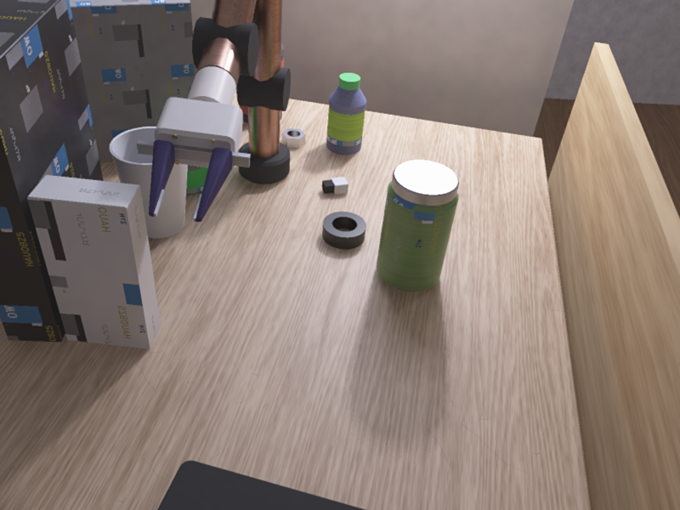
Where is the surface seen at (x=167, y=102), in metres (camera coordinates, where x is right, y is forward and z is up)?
(-0.161, 0.587, 0.143)

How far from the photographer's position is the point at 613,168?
75.4 cm

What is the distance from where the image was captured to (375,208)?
2.804 ft

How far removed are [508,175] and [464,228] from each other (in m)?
0.169

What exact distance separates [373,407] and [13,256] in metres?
0.355

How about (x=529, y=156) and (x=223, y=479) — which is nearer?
(x=223, y=479)

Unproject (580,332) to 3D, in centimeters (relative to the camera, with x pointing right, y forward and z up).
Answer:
(29.4, 76.8, -9.5)

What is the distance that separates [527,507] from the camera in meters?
0.529

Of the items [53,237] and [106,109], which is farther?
[106,109]

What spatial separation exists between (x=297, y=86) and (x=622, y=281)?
30.68 inches

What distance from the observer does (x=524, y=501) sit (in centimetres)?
53.4

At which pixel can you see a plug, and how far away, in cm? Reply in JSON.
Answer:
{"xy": [335, 186], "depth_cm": 86.3}

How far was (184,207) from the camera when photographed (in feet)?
2.530

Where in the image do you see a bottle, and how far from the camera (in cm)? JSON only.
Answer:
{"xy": [346, 116], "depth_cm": 91.9}

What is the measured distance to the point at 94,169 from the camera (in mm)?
705

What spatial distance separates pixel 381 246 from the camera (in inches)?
28.30

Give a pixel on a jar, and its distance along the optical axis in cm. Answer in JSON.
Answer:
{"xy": [416, 224], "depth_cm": 66.3}

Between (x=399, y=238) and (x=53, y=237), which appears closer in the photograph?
(x=53, y=237)

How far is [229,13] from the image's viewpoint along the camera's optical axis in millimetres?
667

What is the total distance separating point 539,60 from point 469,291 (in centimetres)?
58.0
